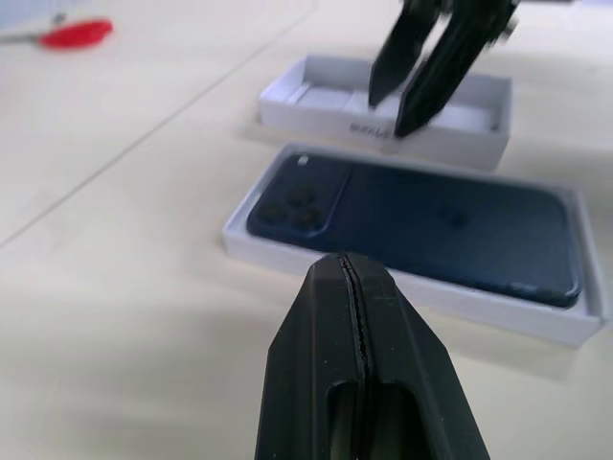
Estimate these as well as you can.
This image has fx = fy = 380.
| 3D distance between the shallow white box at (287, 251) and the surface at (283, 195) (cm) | 3.7 |
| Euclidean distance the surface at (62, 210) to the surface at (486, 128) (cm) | 29.3 |
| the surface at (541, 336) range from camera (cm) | 15.7 |
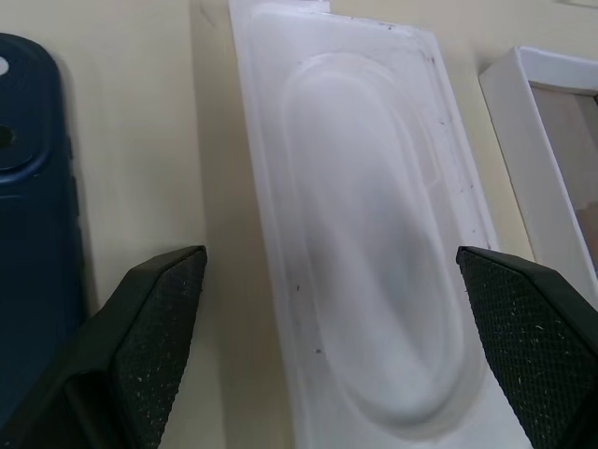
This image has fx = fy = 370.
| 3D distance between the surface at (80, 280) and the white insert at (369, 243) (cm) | 8.4 |
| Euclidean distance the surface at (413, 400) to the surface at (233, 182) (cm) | 8.6 |
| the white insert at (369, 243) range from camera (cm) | 12.2 |
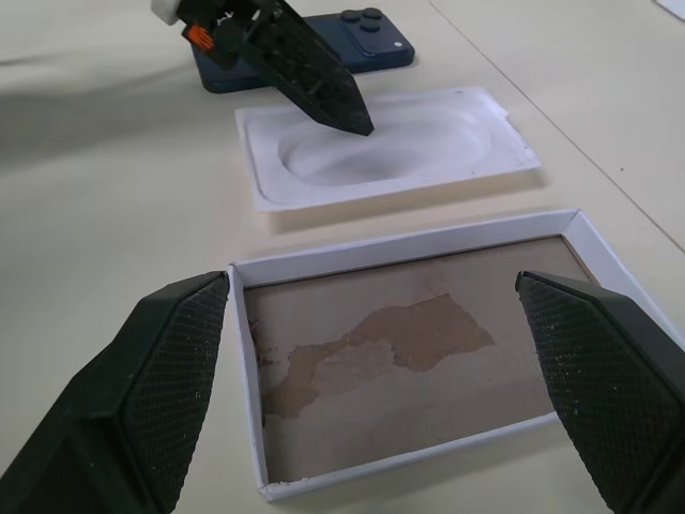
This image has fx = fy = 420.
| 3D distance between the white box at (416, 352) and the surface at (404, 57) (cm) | 24.1 |
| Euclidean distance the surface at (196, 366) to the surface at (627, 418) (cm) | 7.3 |
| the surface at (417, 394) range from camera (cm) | 17.2 |
